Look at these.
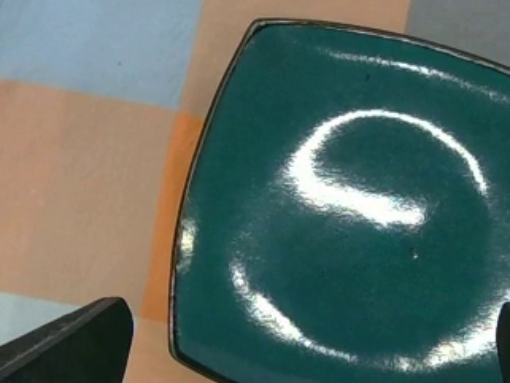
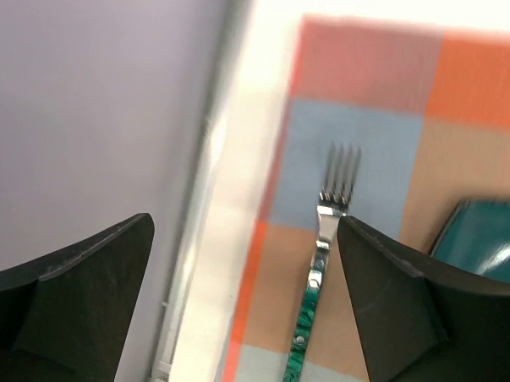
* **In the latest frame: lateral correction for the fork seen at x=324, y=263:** right
